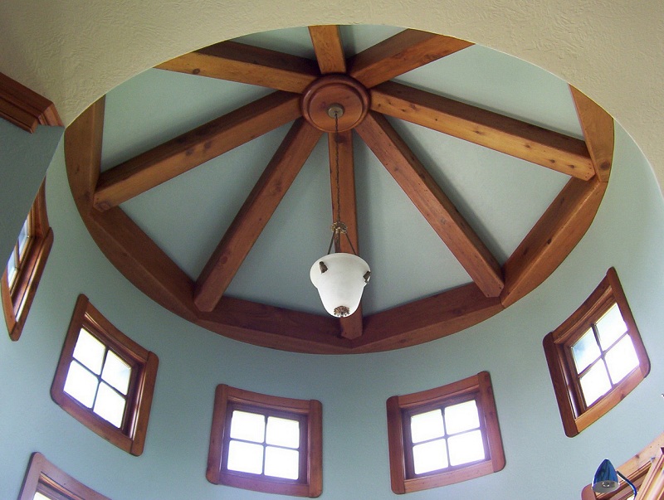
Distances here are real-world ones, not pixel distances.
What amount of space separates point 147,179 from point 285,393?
6.46ft

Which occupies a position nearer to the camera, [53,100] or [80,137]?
[53,100]

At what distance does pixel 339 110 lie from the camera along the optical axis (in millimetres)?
4633

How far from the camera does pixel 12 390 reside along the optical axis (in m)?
3.70

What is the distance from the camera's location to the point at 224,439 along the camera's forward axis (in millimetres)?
5062

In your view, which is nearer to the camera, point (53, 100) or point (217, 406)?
point (53, 100)

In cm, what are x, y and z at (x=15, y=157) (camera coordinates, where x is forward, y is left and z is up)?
(217, 98, 29)

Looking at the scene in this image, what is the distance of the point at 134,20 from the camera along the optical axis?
2238 millimetres

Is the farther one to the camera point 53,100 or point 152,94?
point 152,94

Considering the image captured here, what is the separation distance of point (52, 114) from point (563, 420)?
141 inches

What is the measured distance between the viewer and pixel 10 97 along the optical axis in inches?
85.7

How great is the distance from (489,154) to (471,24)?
2759mm

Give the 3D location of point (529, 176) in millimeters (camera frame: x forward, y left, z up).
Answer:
(5062, -1416, 531)

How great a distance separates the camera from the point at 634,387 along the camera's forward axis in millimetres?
4000

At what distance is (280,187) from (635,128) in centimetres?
290

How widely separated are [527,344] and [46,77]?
12.6 ft

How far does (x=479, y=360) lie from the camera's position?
5316 mm

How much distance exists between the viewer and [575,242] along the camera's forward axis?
4.96m

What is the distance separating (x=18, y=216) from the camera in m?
2.10

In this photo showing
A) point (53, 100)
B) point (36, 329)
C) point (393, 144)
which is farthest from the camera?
point (393, 144)

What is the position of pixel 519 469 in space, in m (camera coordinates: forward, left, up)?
(4.55, -1.21, -1.42)

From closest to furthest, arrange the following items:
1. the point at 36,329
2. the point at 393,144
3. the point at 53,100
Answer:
the point at 53,100
the point at 36,329
the point at 393,144

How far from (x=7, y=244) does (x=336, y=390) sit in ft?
12.6
